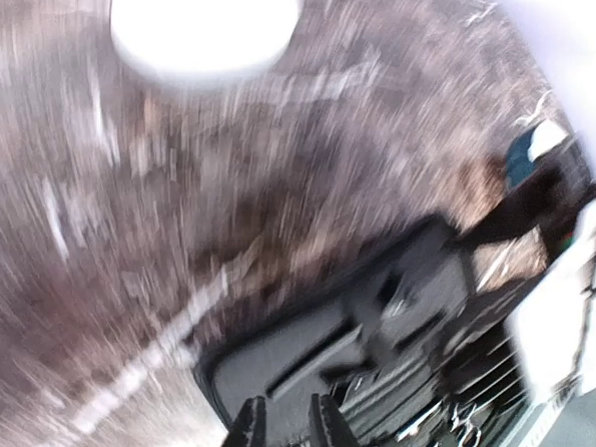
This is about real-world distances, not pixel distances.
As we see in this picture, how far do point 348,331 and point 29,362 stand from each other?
0.216 metres

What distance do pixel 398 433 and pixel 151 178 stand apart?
10.08 inches

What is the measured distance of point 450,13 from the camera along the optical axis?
14.88 inches

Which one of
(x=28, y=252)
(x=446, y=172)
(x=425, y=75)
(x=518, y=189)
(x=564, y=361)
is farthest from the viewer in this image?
(x=425, y=75)

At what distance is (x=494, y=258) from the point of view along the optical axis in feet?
0.989

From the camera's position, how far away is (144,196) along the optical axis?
0.683 feet

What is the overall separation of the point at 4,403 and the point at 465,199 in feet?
1.344

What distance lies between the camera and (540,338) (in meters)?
0.085

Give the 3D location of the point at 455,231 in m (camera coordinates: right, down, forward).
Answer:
(0.135, 0.006, 0.275)

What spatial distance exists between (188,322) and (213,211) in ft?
0.241

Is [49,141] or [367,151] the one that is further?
[367,151]

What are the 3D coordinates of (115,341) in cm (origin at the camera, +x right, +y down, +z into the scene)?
(-11.2, 7.3, 18.4)

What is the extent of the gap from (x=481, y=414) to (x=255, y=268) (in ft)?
0.830

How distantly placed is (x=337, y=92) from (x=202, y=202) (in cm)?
14.8

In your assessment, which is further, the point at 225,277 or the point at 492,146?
the point at 492,146

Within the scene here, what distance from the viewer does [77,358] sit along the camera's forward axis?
0.565ft

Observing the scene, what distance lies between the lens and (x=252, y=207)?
231 mm

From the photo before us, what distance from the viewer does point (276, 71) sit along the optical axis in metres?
0.261

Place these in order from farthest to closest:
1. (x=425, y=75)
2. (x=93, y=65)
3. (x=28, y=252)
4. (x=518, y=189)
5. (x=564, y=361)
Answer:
(x=425, y=75) → (x=93, y=65) → (x=28, y=252) → (x=518, y=189) → (x=564, y=361)

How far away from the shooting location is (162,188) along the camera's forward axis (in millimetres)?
213

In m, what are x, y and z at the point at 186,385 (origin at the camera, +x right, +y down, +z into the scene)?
(-0.069, 0.102, 0.192)

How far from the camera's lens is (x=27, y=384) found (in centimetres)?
15.5

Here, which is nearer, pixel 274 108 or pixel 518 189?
pixel 518 189
